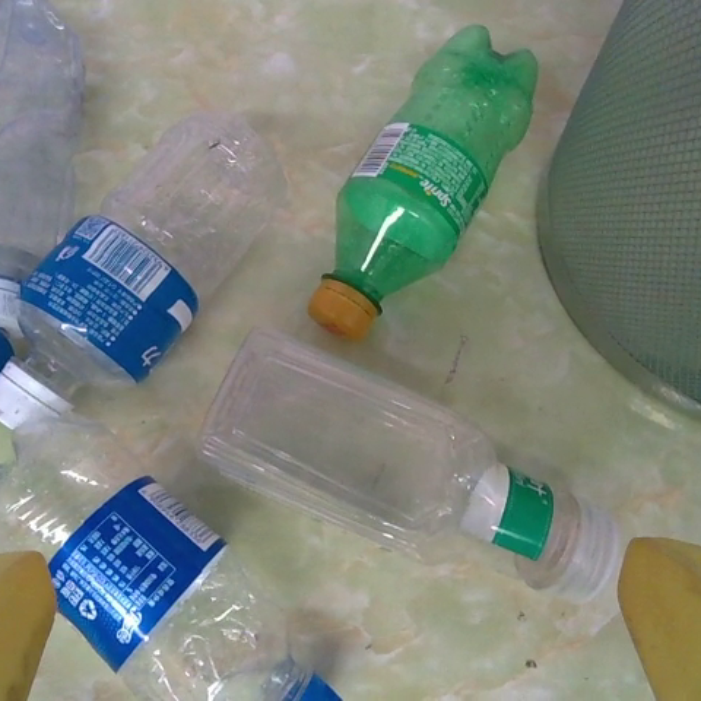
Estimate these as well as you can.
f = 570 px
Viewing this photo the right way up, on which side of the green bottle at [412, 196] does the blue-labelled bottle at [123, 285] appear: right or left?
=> left
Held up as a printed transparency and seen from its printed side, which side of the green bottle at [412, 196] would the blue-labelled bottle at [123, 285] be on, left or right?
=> left
